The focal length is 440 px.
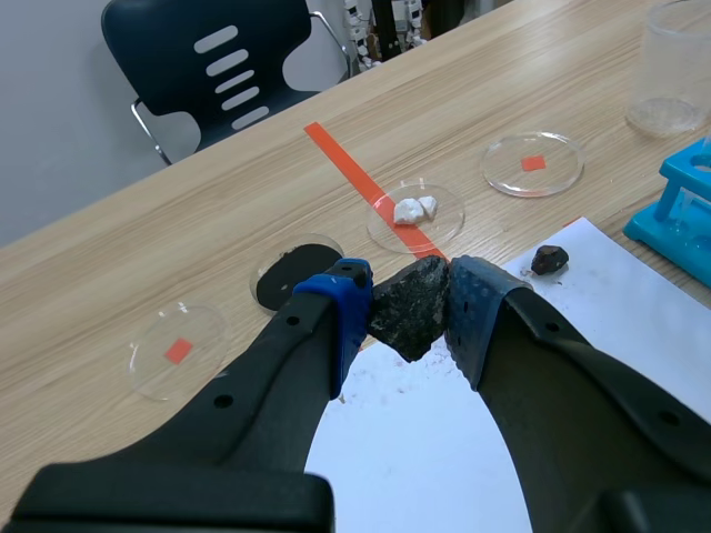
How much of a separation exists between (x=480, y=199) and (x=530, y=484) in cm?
33.5

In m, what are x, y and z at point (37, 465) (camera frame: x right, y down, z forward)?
(-0.243, 0.144, 0.326)

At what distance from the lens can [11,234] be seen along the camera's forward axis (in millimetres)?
1279

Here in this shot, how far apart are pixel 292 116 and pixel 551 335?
53.8 centimetres

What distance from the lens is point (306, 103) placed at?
1.898 feet

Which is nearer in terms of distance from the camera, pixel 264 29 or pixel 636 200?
pixel 636 200

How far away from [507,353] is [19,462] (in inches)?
15.50

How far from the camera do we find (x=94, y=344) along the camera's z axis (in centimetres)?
39.0

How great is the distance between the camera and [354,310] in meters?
0.121

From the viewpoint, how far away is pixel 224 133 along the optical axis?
3.710ft

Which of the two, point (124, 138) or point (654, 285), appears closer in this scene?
point (654, 285)

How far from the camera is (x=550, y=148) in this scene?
42.5 centimetres

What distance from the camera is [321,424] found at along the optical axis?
299mm

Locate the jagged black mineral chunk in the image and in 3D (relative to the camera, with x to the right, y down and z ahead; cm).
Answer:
(406,322), at (1.4, 1.4, 13.0)

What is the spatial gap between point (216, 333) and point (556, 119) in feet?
1.300

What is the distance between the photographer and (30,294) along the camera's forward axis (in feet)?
1.487

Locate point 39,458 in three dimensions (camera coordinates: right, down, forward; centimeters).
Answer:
(-24.4, 14.0, 33.0)

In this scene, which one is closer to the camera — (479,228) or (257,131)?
(479,228)
